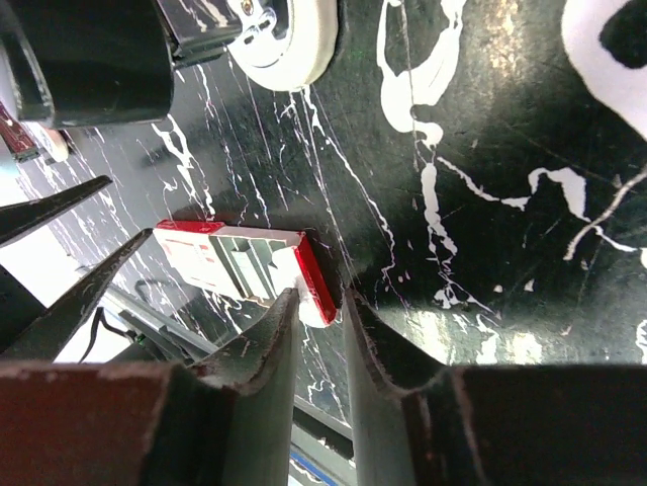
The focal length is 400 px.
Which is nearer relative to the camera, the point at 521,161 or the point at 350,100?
the point at 521,161

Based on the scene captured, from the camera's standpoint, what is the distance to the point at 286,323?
0.371 feet

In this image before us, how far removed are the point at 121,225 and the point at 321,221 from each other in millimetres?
242

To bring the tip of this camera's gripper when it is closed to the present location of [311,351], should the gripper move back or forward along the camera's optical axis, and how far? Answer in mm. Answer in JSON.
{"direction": "forward", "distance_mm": 55}

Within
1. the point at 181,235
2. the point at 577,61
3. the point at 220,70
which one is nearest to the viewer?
the point at 577,61

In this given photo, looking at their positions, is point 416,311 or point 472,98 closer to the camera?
point 472,98

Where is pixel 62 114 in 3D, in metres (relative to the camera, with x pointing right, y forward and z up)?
(-0.045, 0.066, 0.022)

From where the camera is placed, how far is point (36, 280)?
0.647 m

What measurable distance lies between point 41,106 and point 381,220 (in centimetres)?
8.4

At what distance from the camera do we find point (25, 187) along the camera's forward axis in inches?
21.28

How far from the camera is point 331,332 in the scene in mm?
179

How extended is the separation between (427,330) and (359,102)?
7.6 centimetres

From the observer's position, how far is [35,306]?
0.228m

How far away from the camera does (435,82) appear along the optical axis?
0.278 ft

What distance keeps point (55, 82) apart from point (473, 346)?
0.394 feet

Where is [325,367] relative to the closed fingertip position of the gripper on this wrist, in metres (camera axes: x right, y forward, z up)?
(0.000, 0.055, -0.042)

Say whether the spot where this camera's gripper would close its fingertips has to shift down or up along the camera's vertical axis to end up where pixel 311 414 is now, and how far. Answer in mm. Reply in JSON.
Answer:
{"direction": "down", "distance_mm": 96}

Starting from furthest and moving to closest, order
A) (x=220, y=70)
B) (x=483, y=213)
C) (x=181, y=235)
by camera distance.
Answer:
(x=181, y=235)
(x=220, y=70)
(x=483, y=213)

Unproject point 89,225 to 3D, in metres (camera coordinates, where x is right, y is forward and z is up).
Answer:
(-0.242, 0.400, 0.022)

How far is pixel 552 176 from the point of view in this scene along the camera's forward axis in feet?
0.260

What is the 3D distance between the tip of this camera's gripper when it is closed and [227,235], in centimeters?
5.6

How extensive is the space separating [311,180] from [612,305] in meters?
0.087

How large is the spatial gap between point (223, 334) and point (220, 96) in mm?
197

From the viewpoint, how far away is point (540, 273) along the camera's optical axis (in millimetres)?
93

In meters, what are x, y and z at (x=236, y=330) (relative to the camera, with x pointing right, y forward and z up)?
(-0.062, 0.268, -0.056)

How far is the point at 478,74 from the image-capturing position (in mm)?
78

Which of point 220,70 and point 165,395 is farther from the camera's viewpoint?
point 220,70
